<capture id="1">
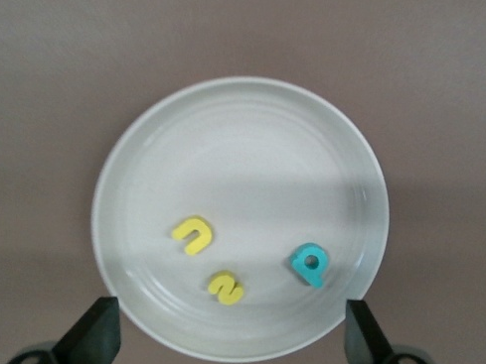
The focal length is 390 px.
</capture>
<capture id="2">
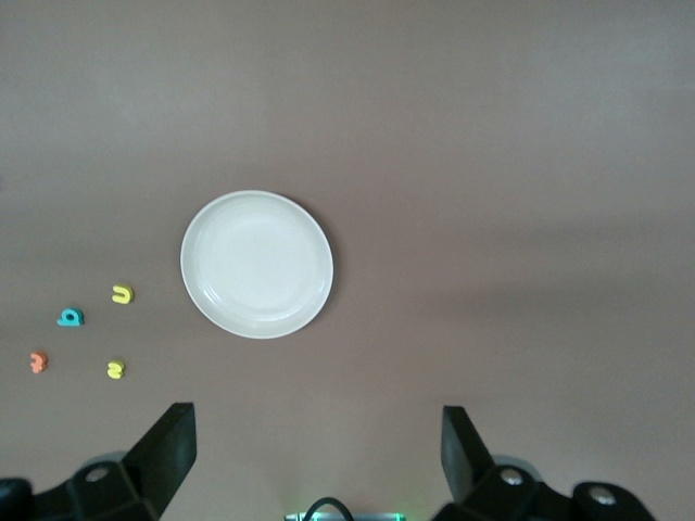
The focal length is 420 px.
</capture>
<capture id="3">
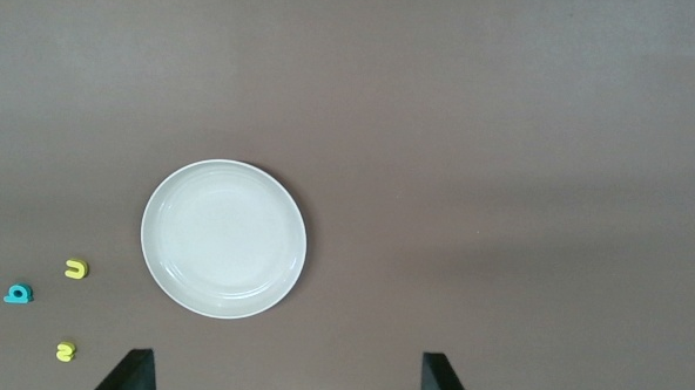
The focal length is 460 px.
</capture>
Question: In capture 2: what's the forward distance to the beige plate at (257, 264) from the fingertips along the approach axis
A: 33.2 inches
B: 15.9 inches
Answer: B: 15.9 inches

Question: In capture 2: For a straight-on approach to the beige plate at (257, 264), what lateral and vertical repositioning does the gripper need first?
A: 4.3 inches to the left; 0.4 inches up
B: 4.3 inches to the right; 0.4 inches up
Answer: A: 4.3 inches to the left; 0.4 inches up

